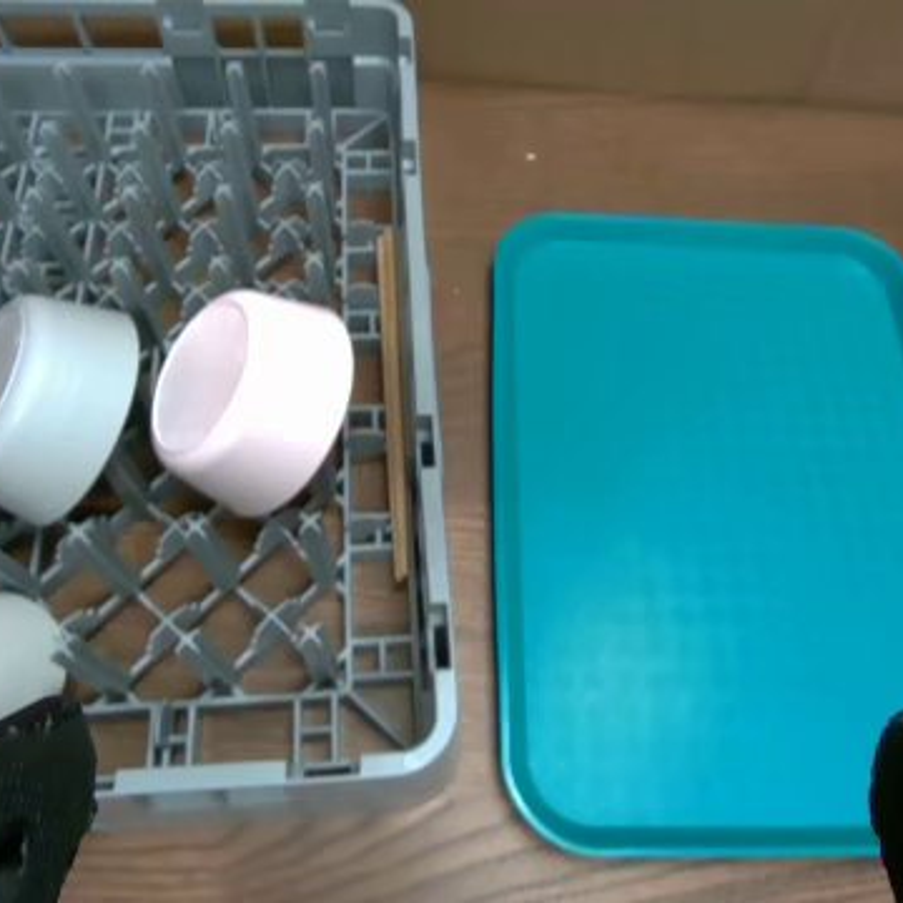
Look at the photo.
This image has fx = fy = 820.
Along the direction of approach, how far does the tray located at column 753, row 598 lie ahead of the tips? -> 0.32 m
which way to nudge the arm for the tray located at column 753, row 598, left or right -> right
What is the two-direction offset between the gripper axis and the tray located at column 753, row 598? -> 0.16 m right, then 0.21 m down
